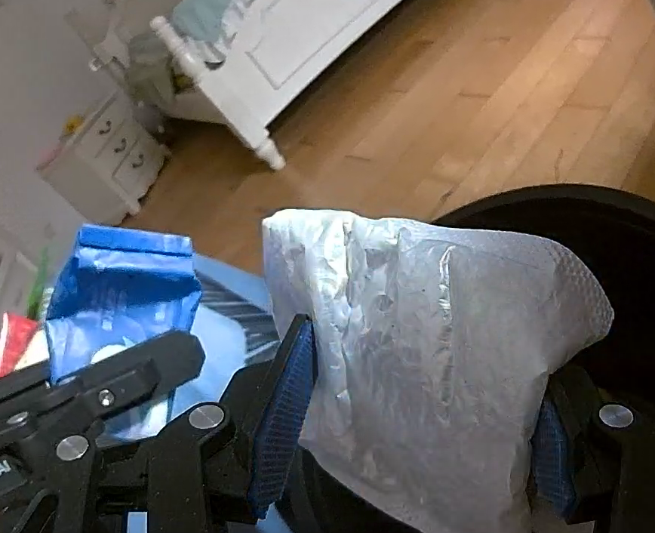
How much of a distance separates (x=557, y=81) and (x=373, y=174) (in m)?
0.569

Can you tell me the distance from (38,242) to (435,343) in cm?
297.1

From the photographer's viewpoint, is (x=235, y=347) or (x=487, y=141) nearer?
(x=235, y=347)

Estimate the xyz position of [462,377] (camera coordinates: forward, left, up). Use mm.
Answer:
(94, -28, -24)

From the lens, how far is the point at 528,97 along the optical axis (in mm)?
1065

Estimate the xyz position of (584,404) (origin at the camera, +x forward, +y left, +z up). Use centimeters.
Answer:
(8.0, -4.9, -2.9)

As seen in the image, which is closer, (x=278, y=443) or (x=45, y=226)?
(x=278, y=443)

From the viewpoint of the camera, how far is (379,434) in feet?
0.362

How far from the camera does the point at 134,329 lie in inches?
5.99

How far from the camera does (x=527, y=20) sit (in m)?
1.301

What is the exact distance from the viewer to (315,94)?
6.388 feet

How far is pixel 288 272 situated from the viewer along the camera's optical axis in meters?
0.130

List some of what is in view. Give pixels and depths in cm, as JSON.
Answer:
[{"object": "crumpled white plastic pouch", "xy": [432, 377], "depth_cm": 9.9}]

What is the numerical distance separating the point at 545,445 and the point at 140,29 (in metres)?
3.687

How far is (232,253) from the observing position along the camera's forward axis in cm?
153.0

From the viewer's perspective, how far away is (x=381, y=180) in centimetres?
124.8

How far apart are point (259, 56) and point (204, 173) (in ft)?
2.755
